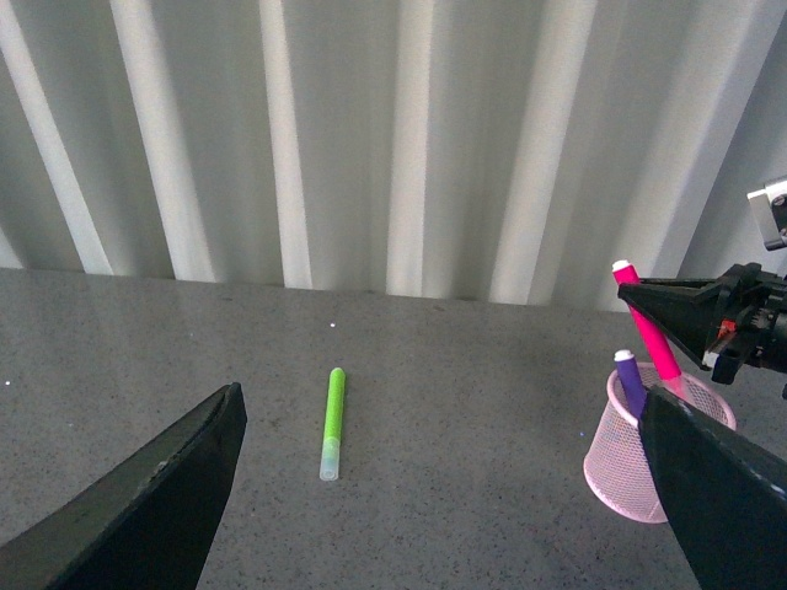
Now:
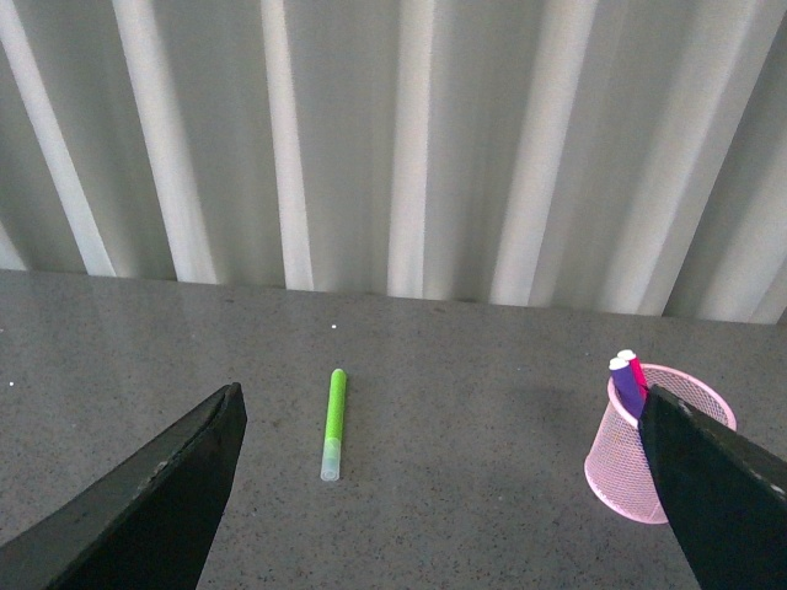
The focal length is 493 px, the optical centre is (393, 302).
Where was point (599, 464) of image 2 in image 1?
[598, 463]
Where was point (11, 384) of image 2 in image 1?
[7, 383]
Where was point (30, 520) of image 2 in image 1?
[26, 520]
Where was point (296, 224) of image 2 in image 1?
[295, 222]
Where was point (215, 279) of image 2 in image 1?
[214, 278]
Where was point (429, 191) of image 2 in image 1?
[428, 189]
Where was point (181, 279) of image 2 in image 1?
[179, 278]
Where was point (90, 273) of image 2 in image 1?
[87, 271]
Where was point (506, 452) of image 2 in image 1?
[505, 452]
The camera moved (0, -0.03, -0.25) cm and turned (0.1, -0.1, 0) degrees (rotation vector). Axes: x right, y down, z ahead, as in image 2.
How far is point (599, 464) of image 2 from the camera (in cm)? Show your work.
In image 1: (598, 463)
Lens distortion: small
With the camera's turn undone = (598, 463) rotated by (-0.1, 0.1, 0) degrees = (599, 464)
Parallax in x = 599 - 599 = 0 px, too small to triangulate
Depth: about 41.1 cm
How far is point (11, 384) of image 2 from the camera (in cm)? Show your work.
In image 1: (7, 383)
Lens distortion: small
With the camera's turn undone = (7, 383) rotated by (-0.1, 0.1, 0) degrees = (8, 384)
Parallax in x = 8 - 11 = -3 px, too small to triangulate
Depth: about 50.4 cm
